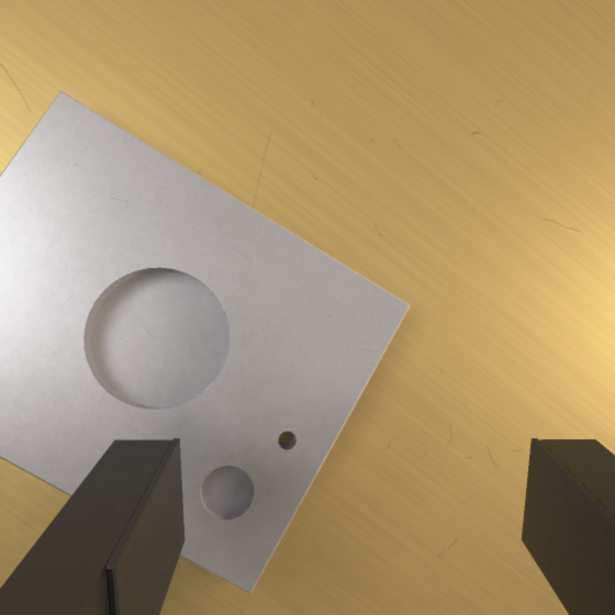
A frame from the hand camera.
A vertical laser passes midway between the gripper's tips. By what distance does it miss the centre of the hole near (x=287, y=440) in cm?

1 centimetre

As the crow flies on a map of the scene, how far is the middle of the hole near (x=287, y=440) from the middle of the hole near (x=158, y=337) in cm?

4 centimetres

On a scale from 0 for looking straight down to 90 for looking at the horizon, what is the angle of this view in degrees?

9°

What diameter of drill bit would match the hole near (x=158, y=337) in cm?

3 centimetres

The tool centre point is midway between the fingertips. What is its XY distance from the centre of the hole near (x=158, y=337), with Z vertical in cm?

5 centimetres

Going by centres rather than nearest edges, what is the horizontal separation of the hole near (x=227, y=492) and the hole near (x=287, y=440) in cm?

2 centimetres

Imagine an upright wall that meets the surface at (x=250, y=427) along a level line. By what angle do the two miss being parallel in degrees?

90°

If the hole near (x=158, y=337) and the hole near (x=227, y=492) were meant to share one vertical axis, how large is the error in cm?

4 centimetres

